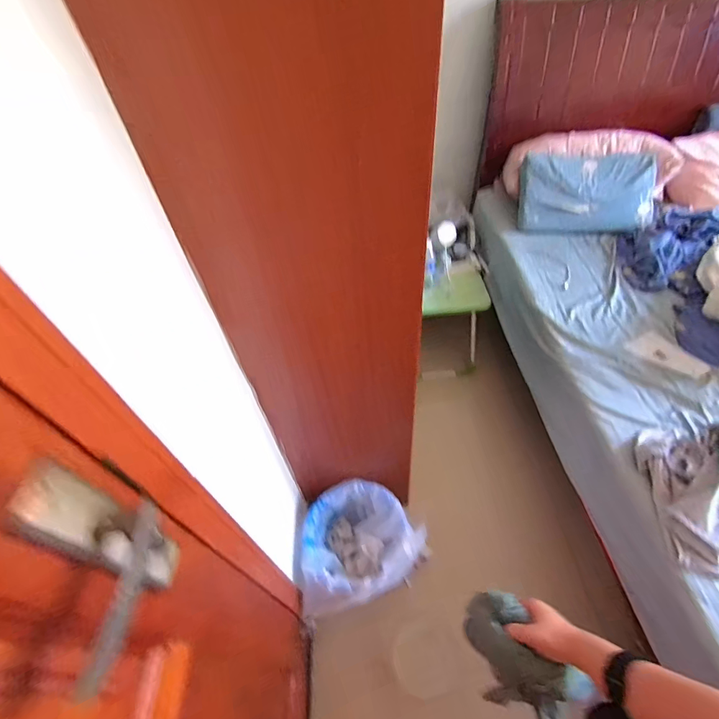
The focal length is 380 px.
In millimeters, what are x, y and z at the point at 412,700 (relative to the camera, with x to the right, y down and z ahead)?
(148, 947, 1035)

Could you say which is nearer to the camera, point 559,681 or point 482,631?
point 559,681

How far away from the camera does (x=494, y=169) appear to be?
1717 millimetres

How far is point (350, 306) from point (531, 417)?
1.146 meters

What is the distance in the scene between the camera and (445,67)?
164.0 cm

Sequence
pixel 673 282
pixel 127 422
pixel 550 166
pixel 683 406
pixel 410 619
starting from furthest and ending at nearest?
pixel 550 166, pixel 673 282, pixel 410 619, pixel 683 406, pixel 127 422

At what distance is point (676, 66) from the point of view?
150.6 cm

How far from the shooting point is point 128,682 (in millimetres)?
343

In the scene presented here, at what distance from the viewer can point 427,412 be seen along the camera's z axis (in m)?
1.735

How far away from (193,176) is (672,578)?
3.404 ft

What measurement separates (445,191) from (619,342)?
99.9cm

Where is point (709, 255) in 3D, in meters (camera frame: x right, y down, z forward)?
(1.202, -0.358, 1.232)

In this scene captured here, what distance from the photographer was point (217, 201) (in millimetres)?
504

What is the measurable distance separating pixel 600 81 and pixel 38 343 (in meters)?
2.118

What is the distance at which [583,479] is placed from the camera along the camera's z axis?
960 mm

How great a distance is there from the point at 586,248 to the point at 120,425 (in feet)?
5.253

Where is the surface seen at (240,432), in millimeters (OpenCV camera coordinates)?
(-221, 139, 738)

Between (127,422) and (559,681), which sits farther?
(559,681)

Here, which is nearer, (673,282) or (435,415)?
(673,282)

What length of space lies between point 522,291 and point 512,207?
0.452 meters

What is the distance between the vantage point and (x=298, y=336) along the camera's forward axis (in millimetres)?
699

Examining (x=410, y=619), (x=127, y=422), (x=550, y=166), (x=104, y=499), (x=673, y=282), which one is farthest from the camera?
(x=550, y=166)

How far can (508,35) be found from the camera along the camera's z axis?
144.2cm
